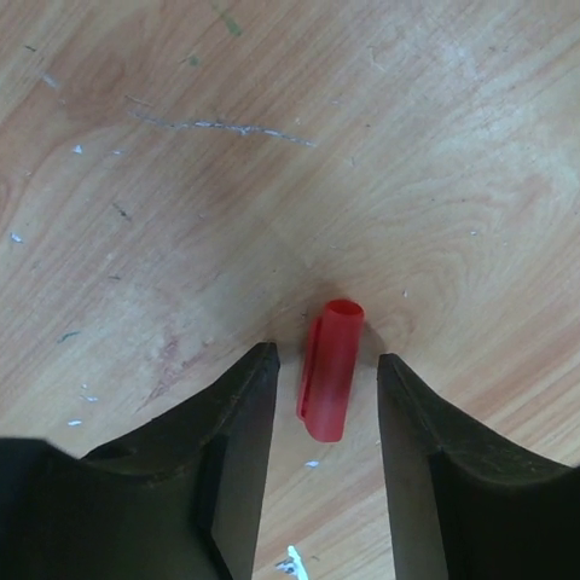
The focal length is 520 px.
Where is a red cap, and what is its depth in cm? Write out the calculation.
Position in the image: (334, 370)
Edges: (304, 364), (353, 374)
Apparent size = √((353 − 304)² + (374 − 364)²) = 50 px
Physical size ≈ 1.4 cm
Distance = focal length × physical size / apparent size = 520 × 1.4 / 50 = 14.6 cm
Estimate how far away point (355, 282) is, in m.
0.143
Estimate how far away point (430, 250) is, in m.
0.140
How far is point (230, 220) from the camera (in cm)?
13.3
